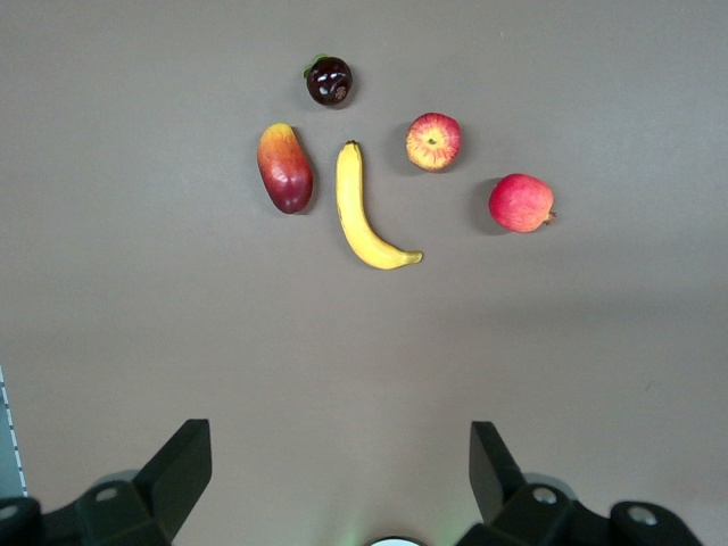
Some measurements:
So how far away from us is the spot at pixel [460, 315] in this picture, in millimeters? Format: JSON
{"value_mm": 655}
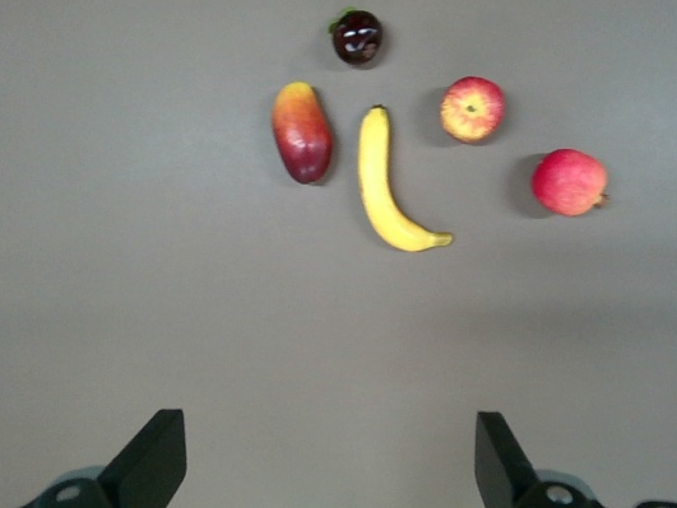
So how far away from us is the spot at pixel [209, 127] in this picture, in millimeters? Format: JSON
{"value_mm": 657}
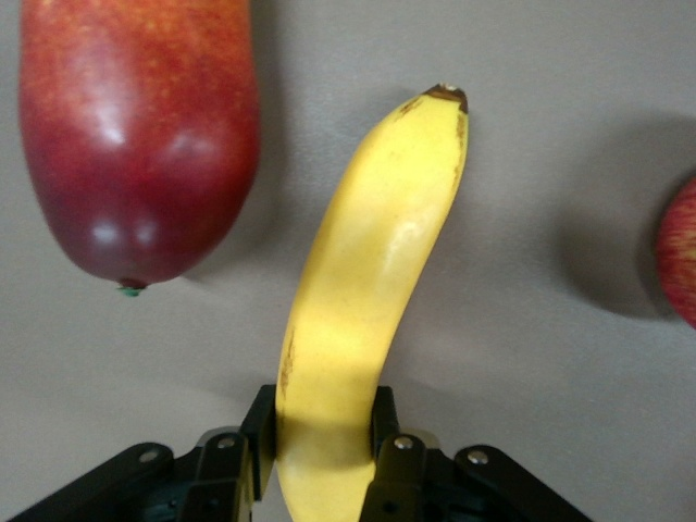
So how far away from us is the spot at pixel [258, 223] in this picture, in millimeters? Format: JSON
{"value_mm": 166}
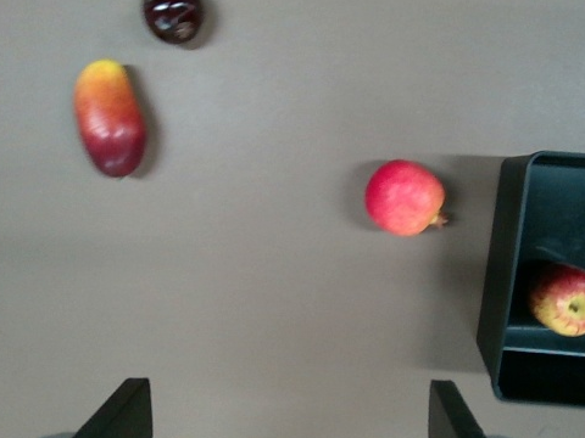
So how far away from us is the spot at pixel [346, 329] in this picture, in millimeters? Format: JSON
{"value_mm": 555}
